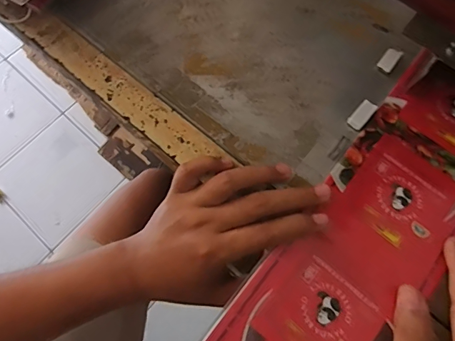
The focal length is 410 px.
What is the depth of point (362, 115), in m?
0.36
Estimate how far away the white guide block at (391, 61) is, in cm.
38.3
